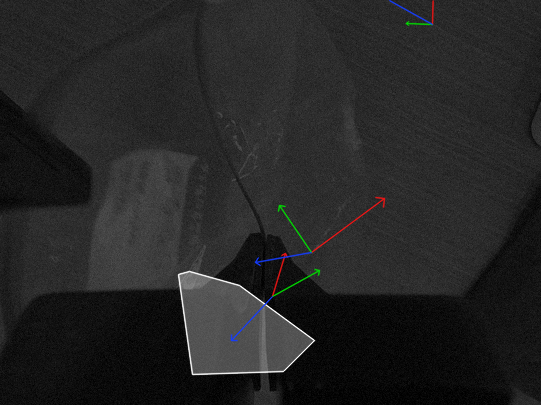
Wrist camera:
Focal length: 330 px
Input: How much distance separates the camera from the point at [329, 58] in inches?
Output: 13.2 inches
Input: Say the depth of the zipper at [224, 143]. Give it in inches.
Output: 13.1 inches
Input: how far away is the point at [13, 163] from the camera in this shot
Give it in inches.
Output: 5.0 inches
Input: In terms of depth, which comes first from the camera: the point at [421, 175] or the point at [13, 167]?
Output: the point at [13, 167]
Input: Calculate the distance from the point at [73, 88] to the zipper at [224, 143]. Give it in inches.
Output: 6.3 inches
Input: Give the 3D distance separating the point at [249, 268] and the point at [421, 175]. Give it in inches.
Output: 11.7 inches
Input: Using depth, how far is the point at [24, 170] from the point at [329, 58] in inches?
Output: 11.4 inches
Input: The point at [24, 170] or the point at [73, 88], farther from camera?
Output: the point at [73, 88]
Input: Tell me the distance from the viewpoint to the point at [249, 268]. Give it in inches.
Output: 3.9 inches
